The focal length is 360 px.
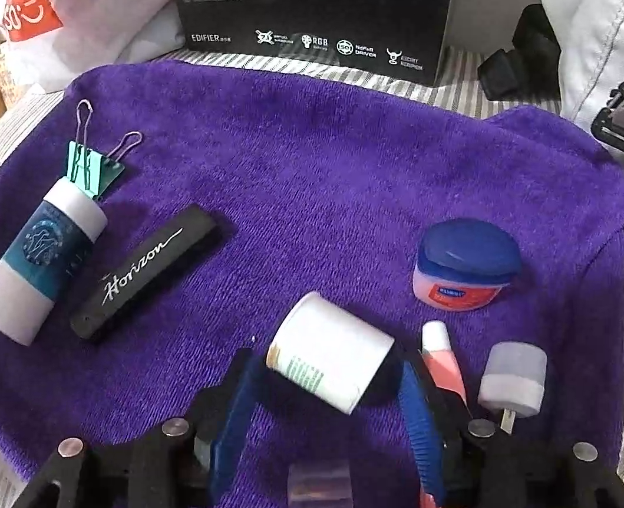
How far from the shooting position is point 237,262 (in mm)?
152

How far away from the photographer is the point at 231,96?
0.182 metres

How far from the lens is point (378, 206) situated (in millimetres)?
161

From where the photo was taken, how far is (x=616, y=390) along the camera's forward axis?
3.25 inches

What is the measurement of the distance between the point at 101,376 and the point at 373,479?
11.5 cm

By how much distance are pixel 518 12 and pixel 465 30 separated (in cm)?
5.3

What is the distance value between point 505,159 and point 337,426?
5.22 inches

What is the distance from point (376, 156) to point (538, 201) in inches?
3.17

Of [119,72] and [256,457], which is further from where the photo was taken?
[119,72]

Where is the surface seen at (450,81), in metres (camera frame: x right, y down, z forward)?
(0.100, -0.127, 0.230)

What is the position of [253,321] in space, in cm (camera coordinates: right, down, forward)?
(-2.3, 2.6, 13.8)

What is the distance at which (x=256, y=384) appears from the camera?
106 mm

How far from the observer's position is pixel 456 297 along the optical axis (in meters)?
0.121

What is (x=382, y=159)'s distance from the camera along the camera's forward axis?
168 mm

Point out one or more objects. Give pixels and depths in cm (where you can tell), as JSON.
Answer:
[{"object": "small white cap", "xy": [512, 378], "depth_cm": 9.8}, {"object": "clear cap", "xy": [321, 505]}, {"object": "purple towel", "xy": [321, 171], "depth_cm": 17.4}, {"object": "white pill bottle", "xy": [330, 351], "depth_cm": 10.2}, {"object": "blue-lidded jar", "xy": [465, 266], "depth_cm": 10.9}]

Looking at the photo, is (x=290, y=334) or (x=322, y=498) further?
(x=290, y=334)

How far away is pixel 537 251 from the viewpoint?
0.463 ft

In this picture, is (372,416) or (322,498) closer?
(322,498)
